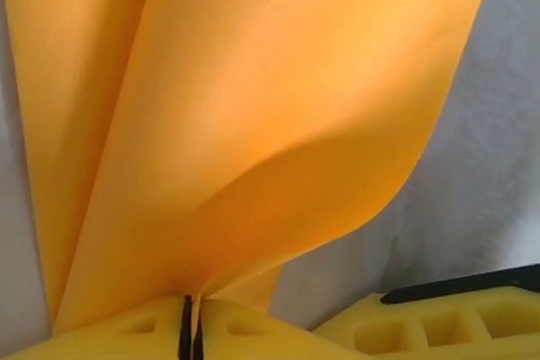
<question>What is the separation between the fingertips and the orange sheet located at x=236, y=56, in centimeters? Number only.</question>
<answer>4.6</answer>
